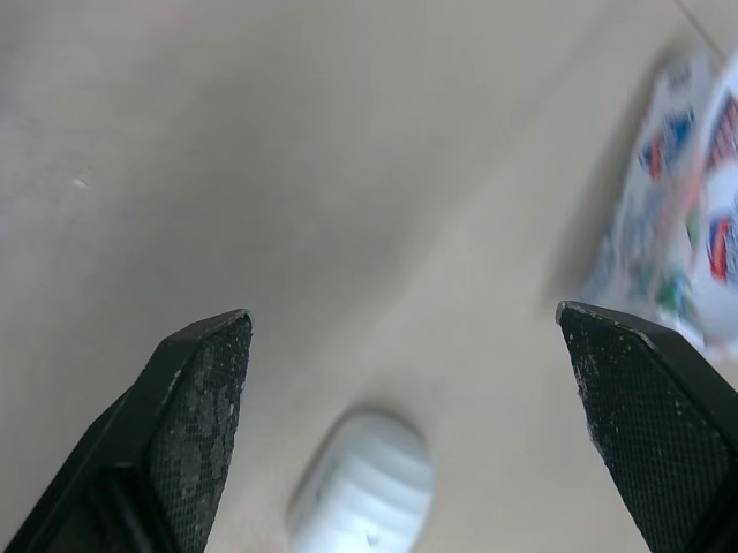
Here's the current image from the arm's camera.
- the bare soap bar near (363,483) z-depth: 17 centimetres
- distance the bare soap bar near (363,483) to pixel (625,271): 13 centimetres
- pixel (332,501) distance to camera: 17 centimetres
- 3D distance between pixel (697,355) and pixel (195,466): 8 centimetres
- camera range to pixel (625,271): 18 centimetres
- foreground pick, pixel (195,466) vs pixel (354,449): pixel (195,466)
